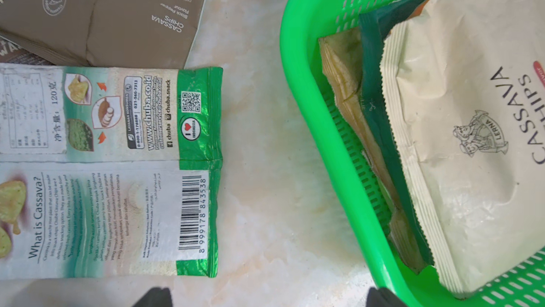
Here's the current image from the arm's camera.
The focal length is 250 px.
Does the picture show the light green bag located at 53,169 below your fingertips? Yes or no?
No.
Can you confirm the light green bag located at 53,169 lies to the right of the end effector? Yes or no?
No
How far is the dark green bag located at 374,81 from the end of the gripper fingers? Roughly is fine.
Close to 16 centimetres.
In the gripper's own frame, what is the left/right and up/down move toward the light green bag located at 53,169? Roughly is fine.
You'd move 18 centimetres to the left and 2 centimetres down.
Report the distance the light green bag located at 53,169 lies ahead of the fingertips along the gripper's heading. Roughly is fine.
Around 12 centimetres to go.
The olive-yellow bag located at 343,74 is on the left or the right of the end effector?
From what I can see, right.
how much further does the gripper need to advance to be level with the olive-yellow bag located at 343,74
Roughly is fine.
Close to 15 centimetres.
